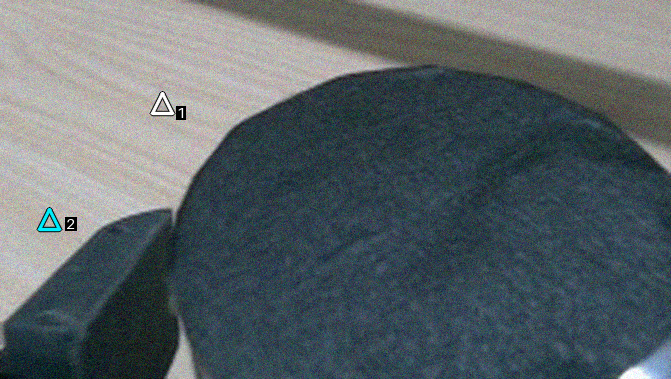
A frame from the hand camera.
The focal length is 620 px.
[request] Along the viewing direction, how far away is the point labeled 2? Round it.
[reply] Around 22 cm.
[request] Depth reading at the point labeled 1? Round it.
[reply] Around 27 cm.
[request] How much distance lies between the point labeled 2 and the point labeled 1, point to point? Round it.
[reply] Around 7 cm.
